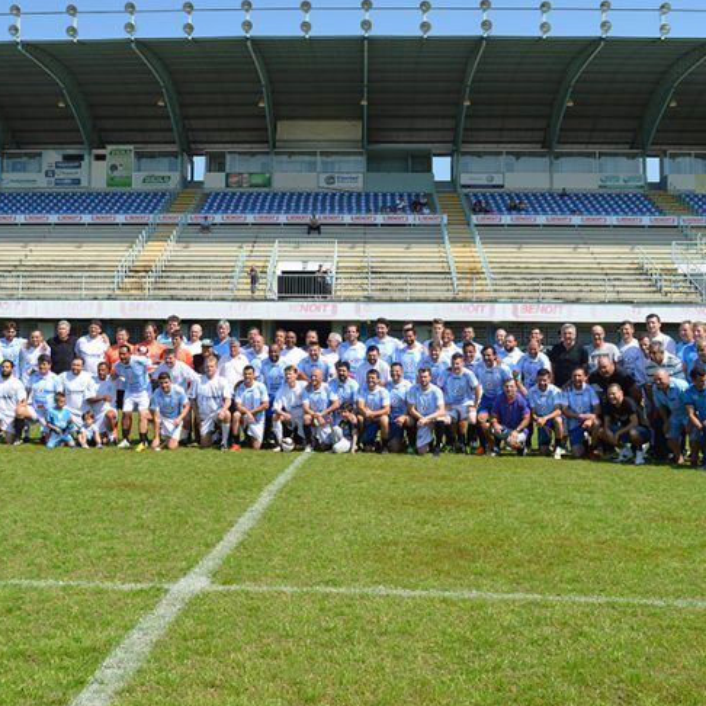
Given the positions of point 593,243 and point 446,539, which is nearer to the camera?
point 446,539

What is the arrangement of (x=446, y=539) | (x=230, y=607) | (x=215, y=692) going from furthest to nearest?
(x=446, y=539), (x=230, y=607), (x=215, y=692)

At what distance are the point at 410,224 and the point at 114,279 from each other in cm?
1240

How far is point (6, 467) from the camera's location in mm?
9218

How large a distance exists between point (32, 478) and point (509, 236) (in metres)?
26.8

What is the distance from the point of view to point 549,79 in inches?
1286

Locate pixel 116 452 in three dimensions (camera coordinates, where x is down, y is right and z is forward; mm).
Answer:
(1327, -3150, 10706)

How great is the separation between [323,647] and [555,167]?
34767 mm

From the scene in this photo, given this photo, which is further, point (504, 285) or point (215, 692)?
point (504, 285)

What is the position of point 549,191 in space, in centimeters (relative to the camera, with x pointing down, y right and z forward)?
(-719, 872, 3585)

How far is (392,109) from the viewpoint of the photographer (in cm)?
3464

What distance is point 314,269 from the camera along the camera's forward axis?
2949 centimetres

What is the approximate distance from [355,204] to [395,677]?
106 ft

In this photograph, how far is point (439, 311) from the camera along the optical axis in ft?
87.5

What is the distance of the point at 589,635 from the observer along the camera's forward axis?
4089 mm

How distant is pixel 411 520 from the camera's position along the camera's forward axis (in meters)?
6.65

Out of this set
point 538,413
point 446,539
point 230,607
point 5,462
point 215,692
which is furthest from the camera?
point 538,413

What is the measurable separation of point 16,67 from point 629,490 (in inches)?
1237

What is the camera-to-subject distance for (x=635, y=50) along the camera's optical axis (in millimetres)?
30668

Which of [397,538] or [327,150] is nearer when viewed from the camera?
[397,538]

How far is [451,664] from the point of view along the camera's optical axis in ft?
12.1

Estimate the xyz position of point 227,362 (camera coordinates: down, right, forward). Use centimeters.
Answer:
(14, -189, 1207)

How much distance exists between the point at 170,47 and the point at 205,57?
1.43 m
